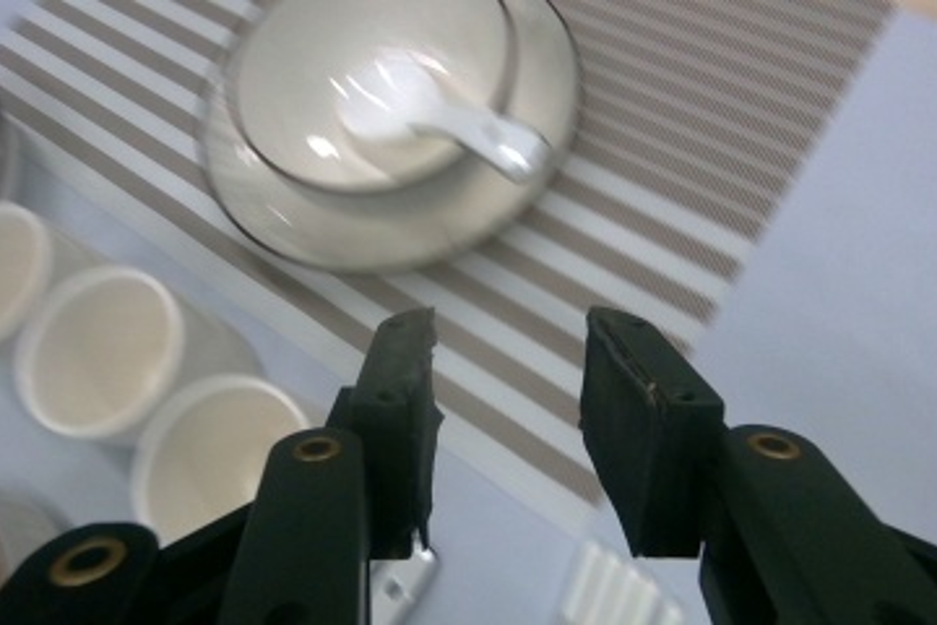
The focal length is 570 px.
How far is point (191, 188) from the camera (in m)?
0.302
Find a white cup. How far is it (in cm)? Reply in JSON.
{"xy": [118, 345], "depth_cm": 23.7}
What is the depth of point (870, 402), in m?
0.225
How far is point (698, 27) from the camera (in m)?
0.291
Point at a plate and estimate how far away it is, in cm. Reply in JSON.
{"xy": [399, 227], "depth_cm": 25.3}
